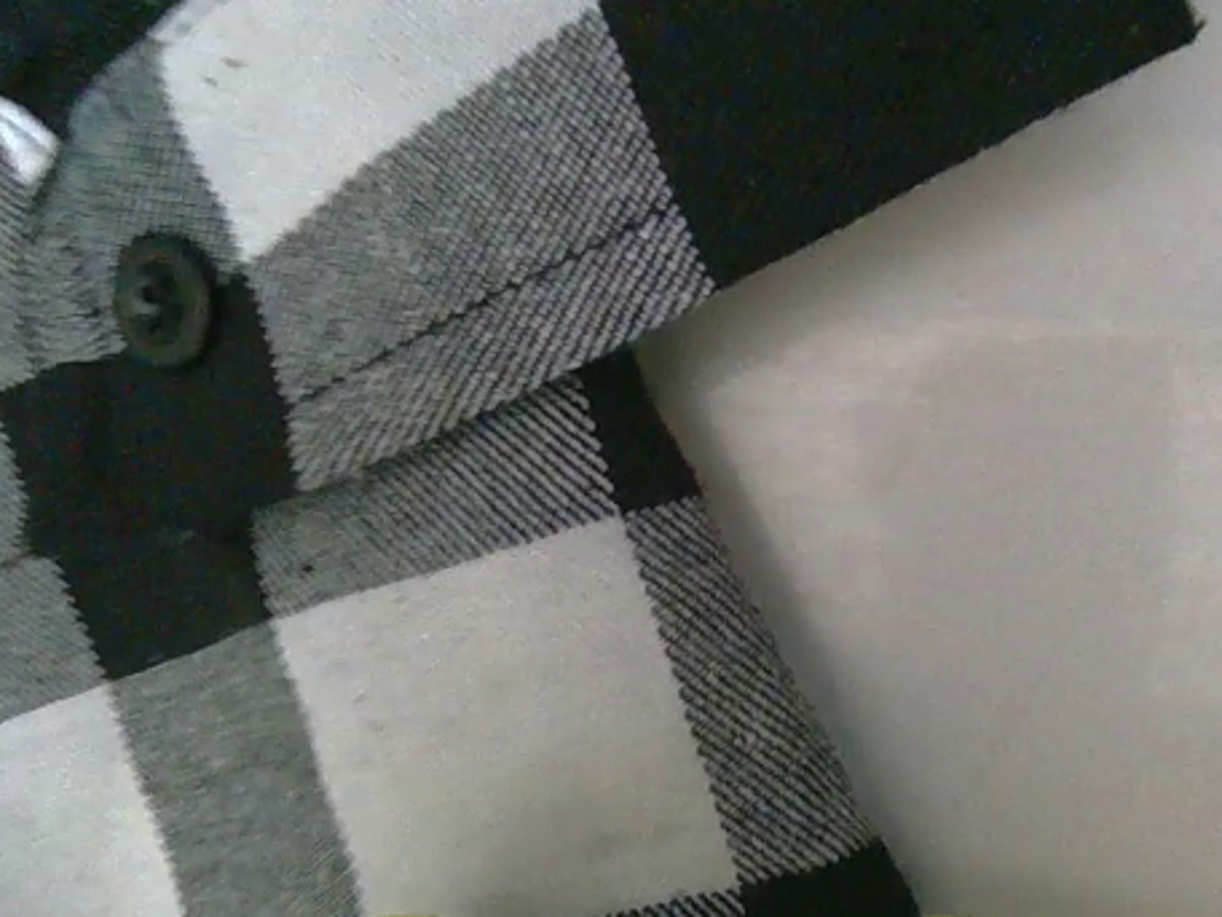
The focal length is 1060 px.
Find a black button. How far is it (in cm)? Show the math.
Position in the image: (159, 301)
Edges: (166, 234), (166, 365)
Apparent size = 365 − 234 = 131 px
Actual size ≈ 1.2 cm
Distance = focal length × actual size ÷ apparent size = 1060 × 1.2 ÷ 131 = 9.7 cm
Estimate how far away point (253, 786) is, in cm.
11.1
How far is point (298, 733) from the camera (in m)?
0.108
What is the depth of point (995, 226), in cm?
9.3
